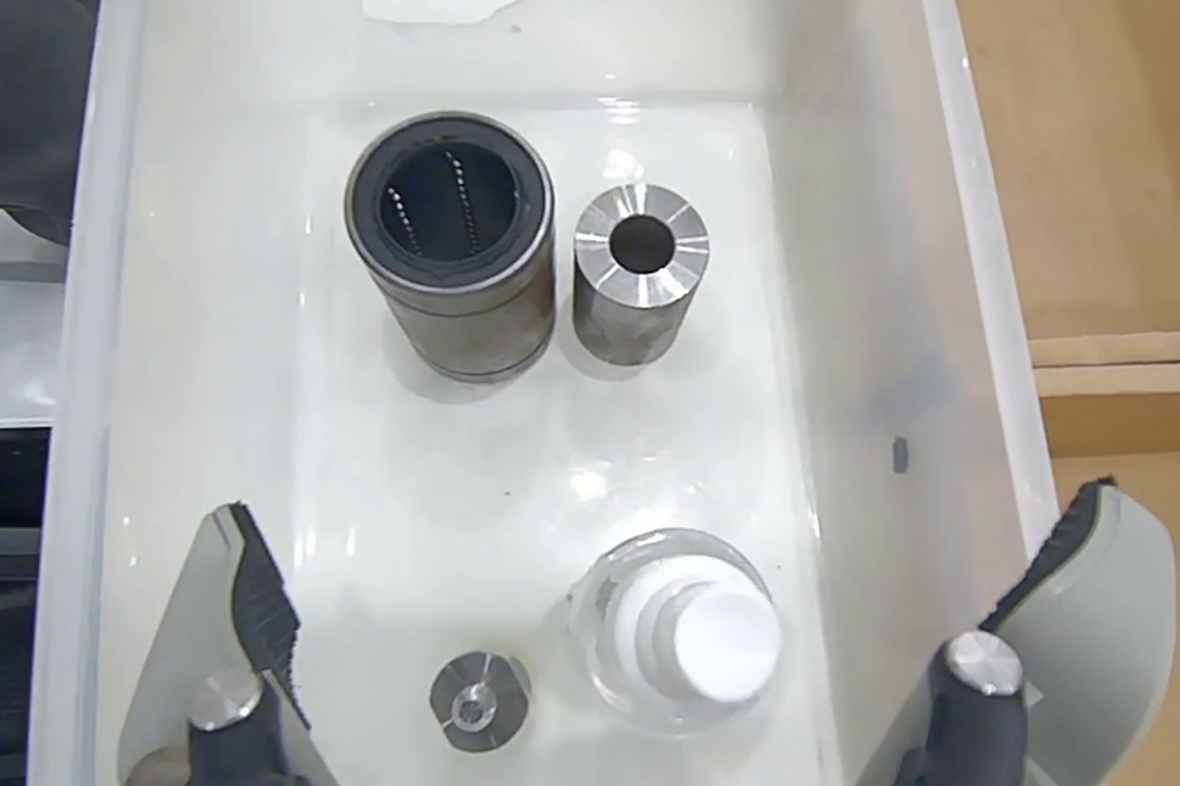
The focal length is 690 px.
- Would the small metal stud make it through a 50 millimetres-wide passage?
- Yes
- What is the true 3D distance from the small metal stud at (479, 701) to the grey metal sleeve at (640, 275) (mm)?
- 119 millimetres
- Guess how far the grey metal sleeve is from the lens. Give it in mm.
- 191 millimetres
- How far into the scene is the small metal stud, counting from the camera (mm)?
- 167 millimetres
